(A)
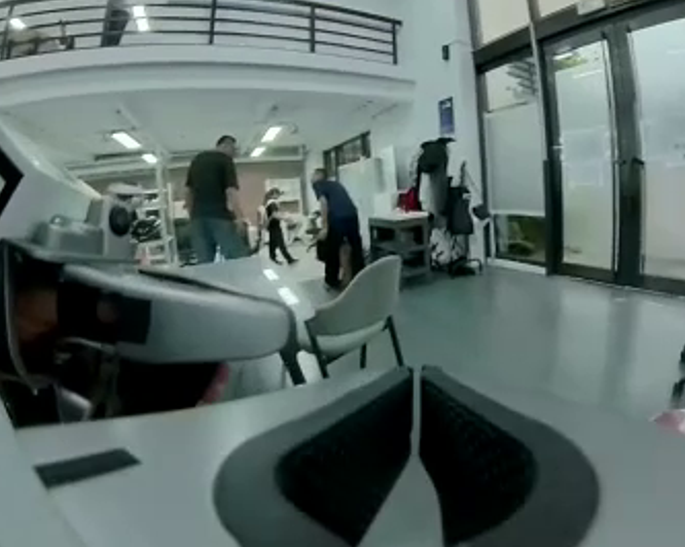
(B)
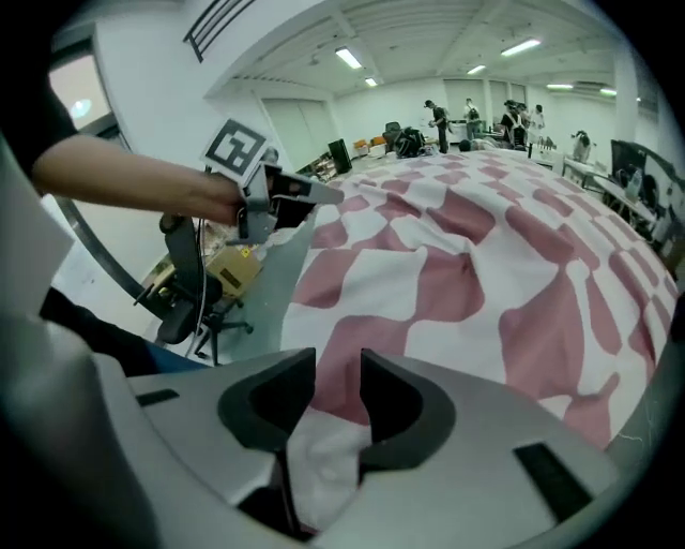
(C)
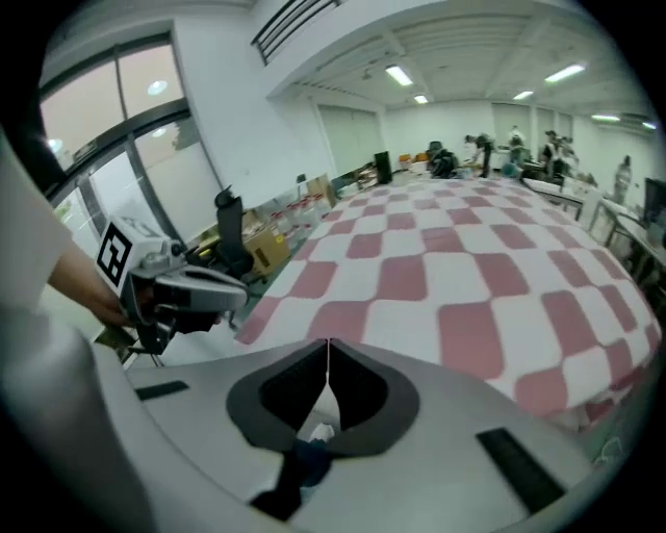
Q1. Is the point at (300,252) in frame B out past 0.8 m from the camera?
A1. yes

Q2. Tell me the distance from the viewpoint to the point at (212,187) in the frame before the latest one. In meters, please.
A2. ~0.14 m

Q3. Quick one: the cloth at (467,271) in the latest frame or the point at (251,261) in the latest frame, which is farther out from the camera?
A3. the point at (251,261) in the latest frame

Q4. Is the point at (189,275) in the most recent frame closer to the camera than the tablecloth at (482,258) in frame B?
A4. no

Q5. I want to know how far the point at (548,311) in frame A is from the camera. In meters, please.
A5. ~2.14 m

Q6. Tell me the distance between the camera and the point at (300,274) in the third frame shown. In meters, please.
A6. ~0.27 m

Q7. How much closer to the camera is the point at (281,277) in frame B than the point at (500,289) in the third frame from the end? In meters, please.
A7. 1.27 m

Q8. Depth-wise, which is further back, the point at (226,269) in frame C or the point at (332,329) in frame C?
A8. the point at (226,269) in frame C

